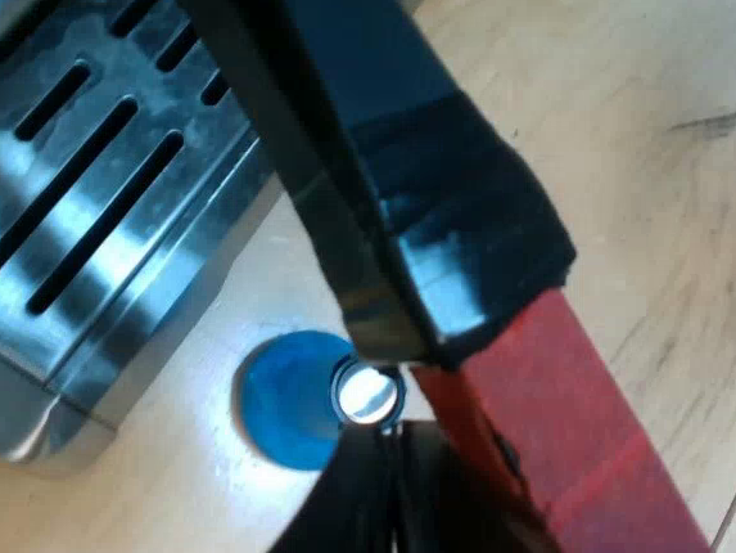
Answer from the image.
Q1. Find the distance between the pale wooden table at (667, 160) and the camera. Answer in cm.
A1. 36.3 cm

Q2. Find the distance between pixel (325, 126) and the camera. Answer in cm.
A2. 8.9 cm

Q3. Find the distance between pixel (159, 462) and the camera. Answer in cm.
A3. 26.6 cm

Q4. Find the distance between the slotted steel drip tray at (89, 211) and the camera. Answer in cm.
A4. 21.7 cm

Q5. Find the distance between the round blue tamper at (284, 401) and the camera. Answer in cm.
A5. 26.1 cm

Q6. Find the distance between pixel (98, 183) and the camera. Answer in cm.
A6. 22.0 cm

